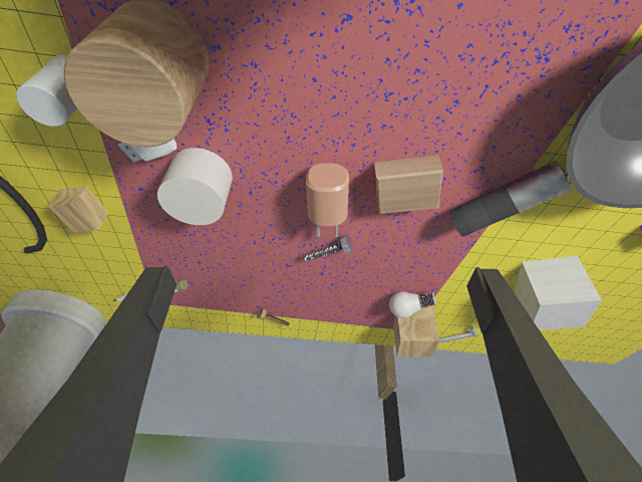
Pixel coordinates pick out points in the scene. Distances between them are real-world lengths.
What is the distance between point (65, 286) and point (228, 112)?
270mm

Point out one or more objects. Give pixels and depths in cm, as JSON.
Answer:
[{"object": "cylinder", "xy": [138, 73], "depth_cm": 14.8}, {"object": "plug", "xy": [147, 152], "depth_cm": 22.6}, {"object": "battery", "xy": [511, 199], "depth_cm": 23.5}, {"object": "charger", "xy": [327, 195], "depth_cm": 22.4}, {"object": "block", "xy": [408, 184], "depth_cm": 22.9}, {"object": "bolt", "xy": [345, 244], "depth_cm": 28.1}]

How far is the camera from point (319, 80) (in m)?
0.198

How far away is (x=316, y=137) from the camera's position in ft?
0.737

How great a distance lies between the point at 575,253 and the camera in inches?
11.89

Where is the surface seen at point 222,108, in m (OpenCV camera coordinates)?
(-0.057, -0.076, 0.212)

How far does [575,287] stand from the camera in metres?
0.287

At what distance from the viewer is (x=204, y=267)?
32.9 centimetres

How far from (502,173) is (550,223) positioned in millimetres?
71

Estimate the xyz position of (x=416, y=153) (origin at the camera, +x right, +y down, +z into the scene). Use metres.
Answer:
(0.060, -0.055, 0.232)

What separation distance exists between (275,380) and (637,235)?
2.747m

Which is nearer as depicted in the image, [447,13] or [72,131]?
[447,13]

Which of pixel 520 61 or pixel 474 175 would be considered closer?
pixel 520 61

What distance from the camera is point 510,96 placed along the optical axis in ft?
0.664

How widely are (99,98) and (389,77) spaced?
0.455ft

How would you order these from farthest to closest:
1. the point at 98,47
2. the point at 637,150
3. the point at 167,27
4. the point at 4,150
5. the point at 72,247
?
the point at 72,247 → the point at 4,150 → the point at 637,150 → the point at 167,27 → the point at 98,47

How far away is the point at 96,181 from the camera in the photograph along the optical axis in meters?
0.256

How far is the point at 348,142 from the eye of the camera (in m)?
0.227
